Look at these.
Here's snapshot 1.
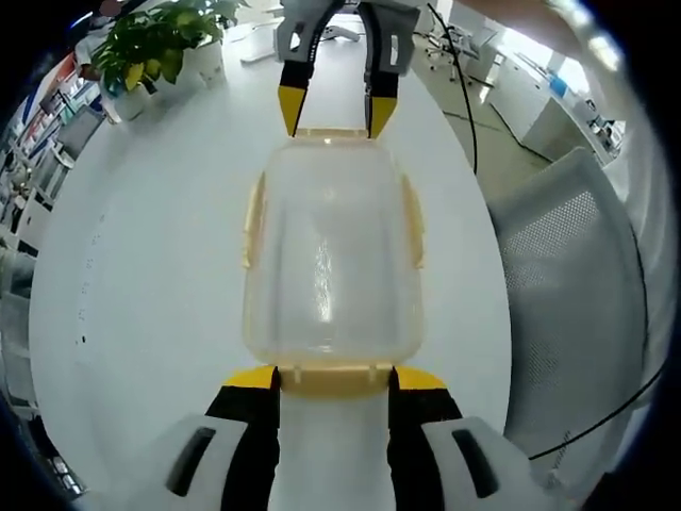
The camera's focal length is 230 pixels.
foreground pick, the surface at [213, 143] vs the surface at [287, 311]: surface at [287, 311]
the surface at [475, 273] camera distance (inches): 8.3
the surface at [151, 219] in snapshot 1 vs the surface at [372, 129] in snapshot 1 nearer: surface at [372, 129] in snapshot 1
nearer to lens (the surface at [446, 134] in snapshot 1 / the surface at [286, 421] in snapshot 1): surface at [286, 421] in snapshot 1
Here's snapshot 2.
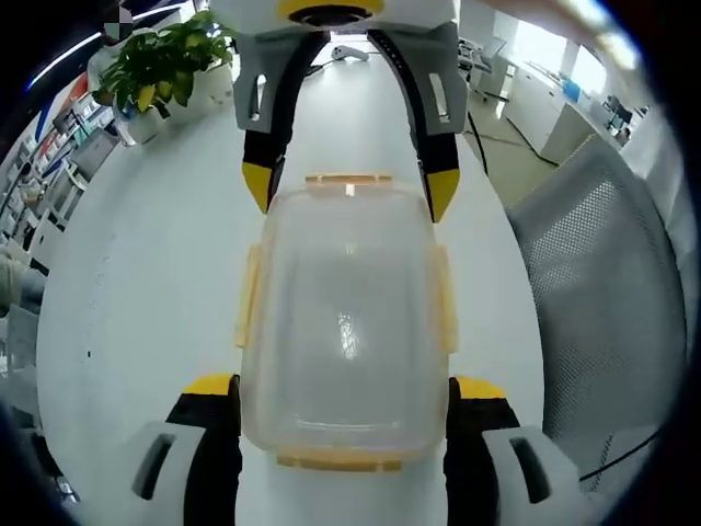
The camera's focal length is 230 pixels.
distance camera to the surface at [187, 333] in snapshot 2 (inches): 7.3
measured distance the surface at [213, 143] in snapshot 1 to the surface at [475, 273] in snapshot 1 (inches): 15.6
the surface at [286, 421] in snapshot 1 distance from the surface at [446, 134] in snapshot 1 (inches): 16.8
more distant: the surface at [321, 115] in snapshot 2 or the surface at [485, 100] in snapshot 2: surface at [485, 100] in snapshot 2
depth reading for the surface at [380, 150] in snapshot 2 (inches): 11.1
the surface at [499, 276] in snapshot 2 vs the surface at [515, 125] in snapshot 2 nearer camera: surface at [499, 276] in snapshot 2
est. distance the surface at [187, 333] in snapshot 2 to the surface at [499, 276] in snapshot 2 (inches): 12.6
